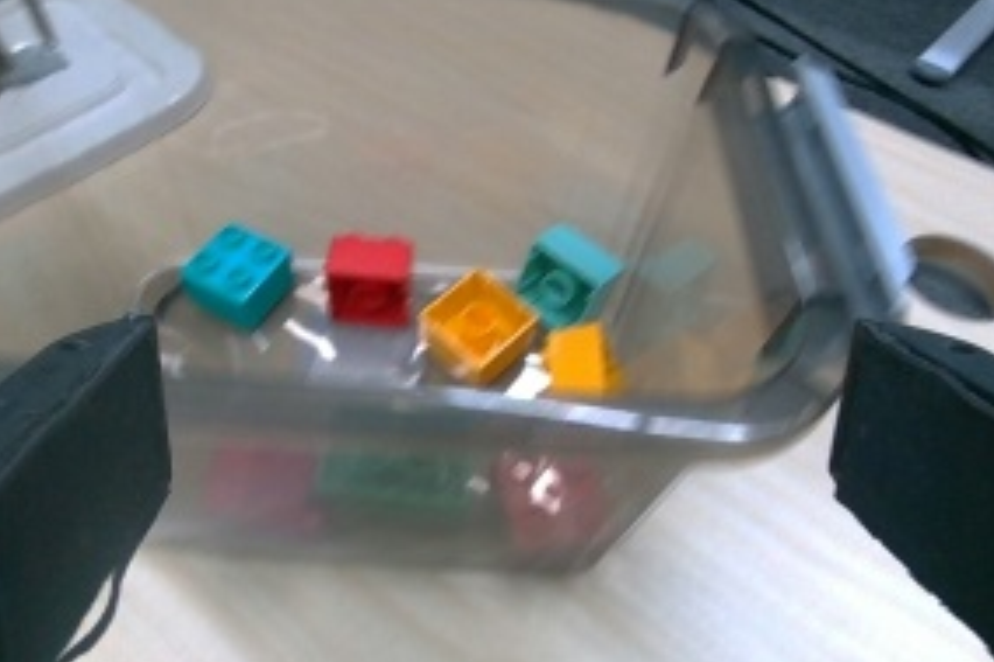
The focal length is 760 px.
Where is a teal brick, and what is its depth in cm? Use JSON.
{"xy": [236, 278], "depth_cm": 29.4}
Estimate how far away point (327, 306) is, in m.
0.31
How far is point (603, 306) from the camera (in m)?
0.29
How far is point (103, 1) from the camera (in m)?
0.25
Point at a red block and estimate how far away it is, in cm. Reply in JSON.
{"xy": [551, 492], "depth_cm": 18.5}
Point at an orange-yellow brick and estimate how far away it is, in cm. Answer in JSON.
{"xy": [477, 323], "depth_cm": 28.6}
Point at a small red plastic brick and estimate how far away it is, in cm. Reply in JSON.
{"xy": [372, 260], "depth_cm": 28.6}
